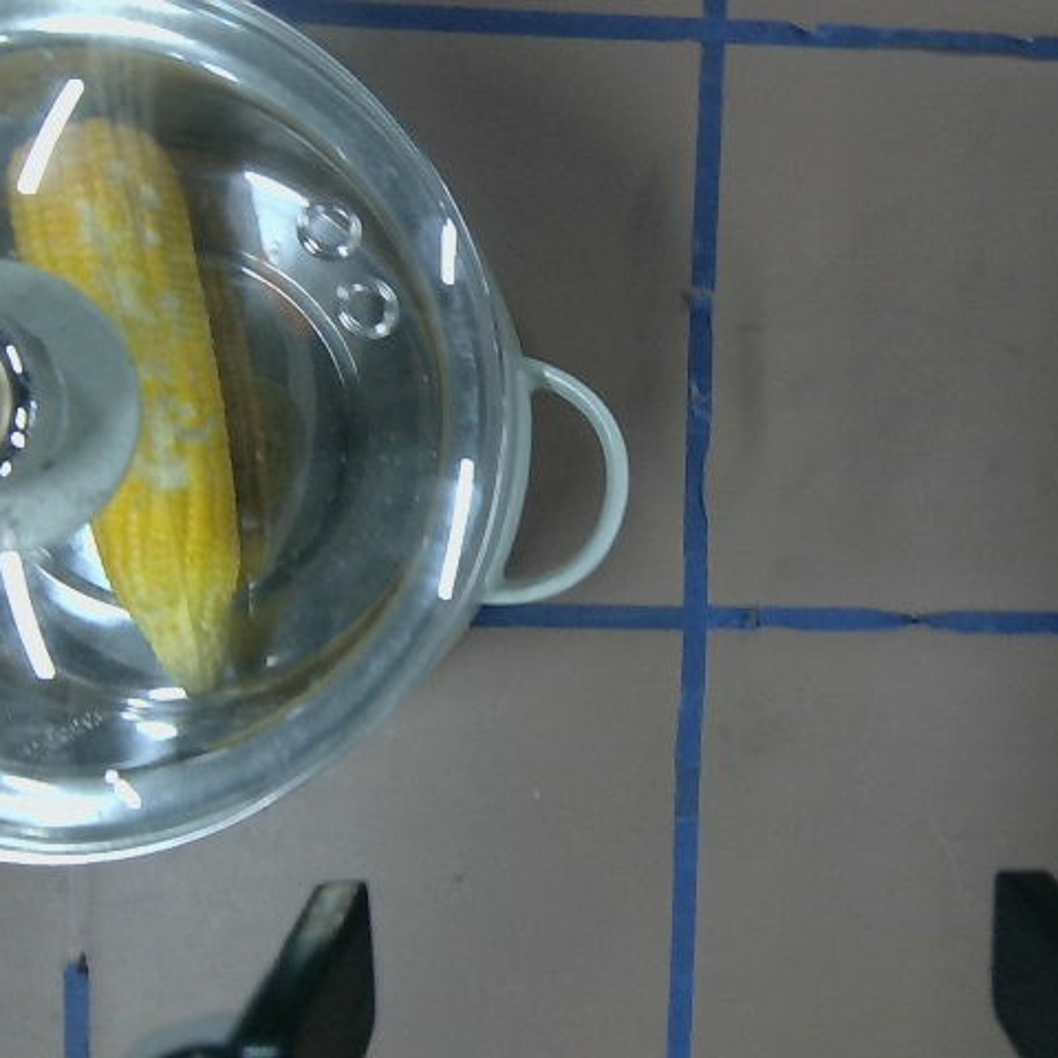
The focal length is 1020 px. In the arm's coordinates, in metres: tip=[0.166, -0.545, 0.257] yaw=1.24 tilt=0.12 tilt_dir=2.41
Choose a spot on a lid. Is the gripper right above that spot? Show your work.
Lid: pixel (162, 175)
Spot straight below the gripper: (603, 684)
Offset right in the image ≈ -0.140 m
Offset up in the image ≈ 0.175 m
Image right, in the arm's axes = (cos(yaw), sin(yaw)) = (cos(1.24), sin(1.24)) = (0.325, 0.946)
Image up, in the arm's axes = (-sin(yaw), cos(yaw)) = (-0.946, 0.325)
Move = offset right × image right + offset up × image up = -0.140 × (0.325, 0.946) + 0.175 × (-0.946, 0.325) = (-0.211, -0.076) m
New position = tip + move = (0.166, -0.545) + (-0.211, -0.076) = (-0.045, -0.621) m
Length of the move = √((-0.211)² + (-0.076)²) = 0.224 m
Lined up (within 0.02 m)? 0.224 ≥ 0.02, so no
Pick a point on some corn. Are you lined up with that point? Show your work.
Corn: pixel (102, 221)
Spot straight below the gripper: (603, 684)
Offset right in the image ≈ -0.154 m
Offset up in the image ≈ 0.156 m
Image right, in the arm's axes = (cos(yaw), sin(yaw)) = (cos(1.24), sin(1.24)) = (0.325, 0.946)
Image up, in the arm's axes = (-sin(yaw), cos(yaw)) = (-0.946, 0.325)
Move = offset right × image right + offset up × image up = -0.154 × (0.325, 0.946) + 0.156 × (-0.946, 0.325) = (-0.198, -0.095) m
New position = tip + move = (0.166, -0.545) + (-0.198, -0.095) = (-0.032, -0.640) m
Length of the move = √((-0.198)² + (-0.095)²) = 0.220 m
Lined up (within 0.02 m)? 0.220 ≥ 0.02, so no
